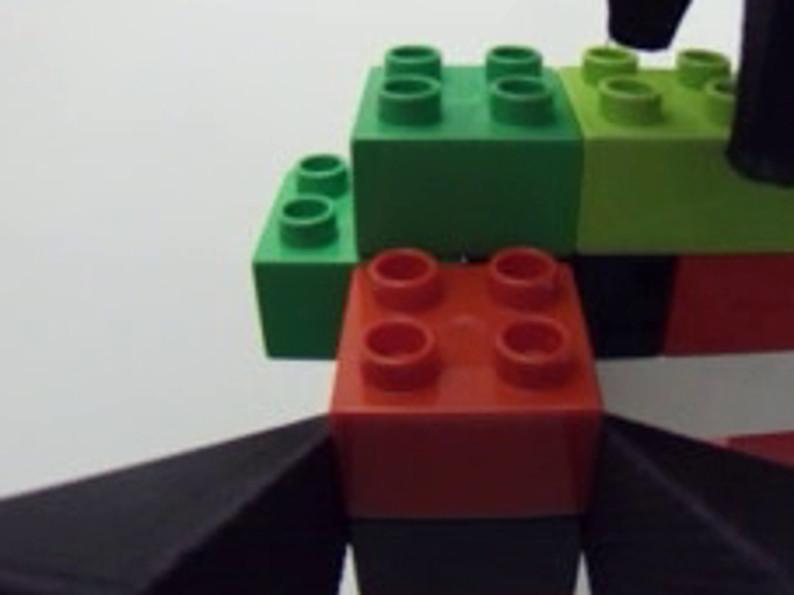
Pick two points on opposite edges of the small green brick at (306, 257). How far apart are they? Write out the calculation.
Actual span: about 1.5 cm
Edge pixels: (257, 257), (355, 257)
Apparent span = 355 - 257 = 98 px
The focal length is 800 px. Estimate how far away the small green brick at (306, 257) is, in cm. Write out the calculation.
Depth = focal length * actual span / apparent span = 800 * 1.5 / 98 = 12.2 cm
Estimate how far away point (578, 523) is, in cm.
9.6
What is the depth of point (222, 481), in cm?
6.9
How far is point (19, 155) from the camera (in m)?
0.415
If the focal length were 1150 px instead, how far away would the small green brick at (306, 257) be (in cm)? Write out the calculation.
Depth = focal length * actual span / apparent span = 1150 * 1.5 / 98 = 17.6 cm
